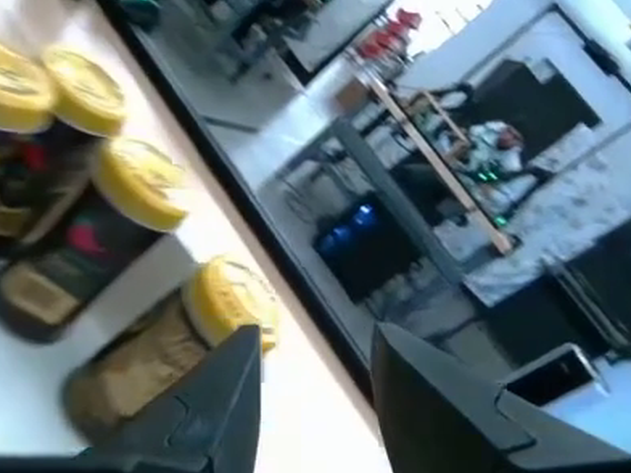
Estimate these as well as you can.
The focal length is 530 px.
Taking the gripper as zero, is the jar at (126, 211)'s sideways error toward the camera's left or right?
A) left
B) right
A) left
Once the photo is flipped top to bottom, which side of the frame holds the jar, right or left?
A) right
B) left
B) left
